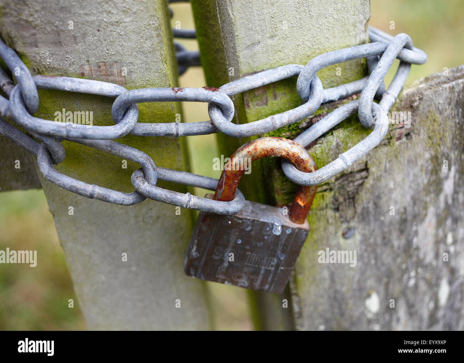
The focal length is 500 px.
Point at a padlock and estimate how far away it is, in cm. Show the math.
Location: (252, 227)
Opposite edges: (224, 283), (294, 142)
Span in the image = √((294 - 224)² + (283 - 142)²) = 157 px
Real span ≈ 7.5 cm
Depth = focal length × real span / span in the image = 500 × 7.5 / 157 = 23.9 cm
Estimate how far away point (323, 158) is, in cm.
23.6
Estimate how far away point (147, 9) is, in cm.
20.7
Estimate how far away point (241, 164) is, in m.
0.217
